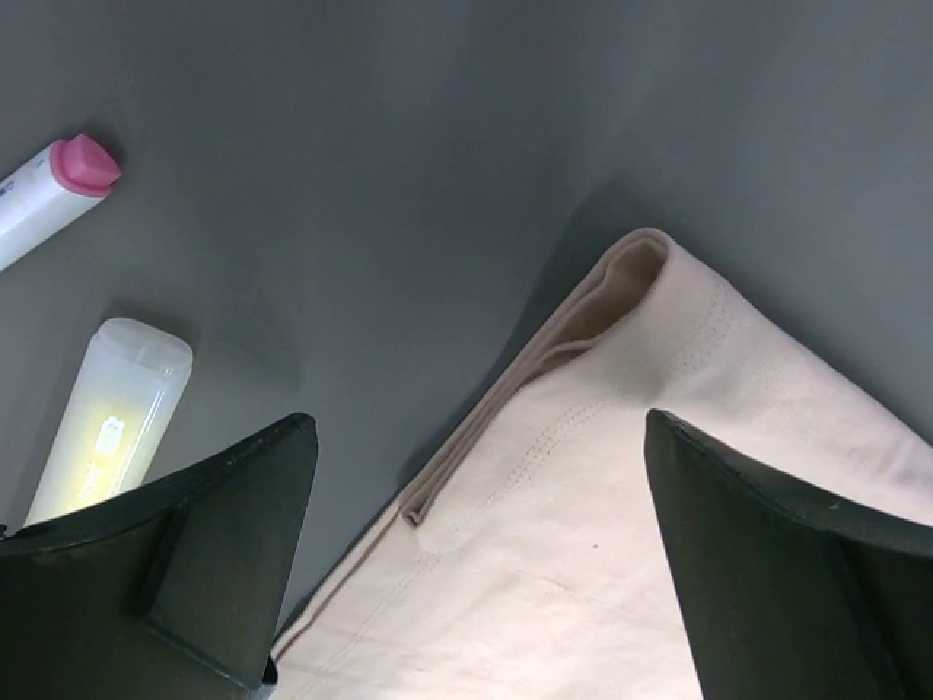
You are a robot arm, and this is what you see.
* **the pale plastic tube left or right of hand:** left
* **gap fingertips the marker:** 11 centimetres
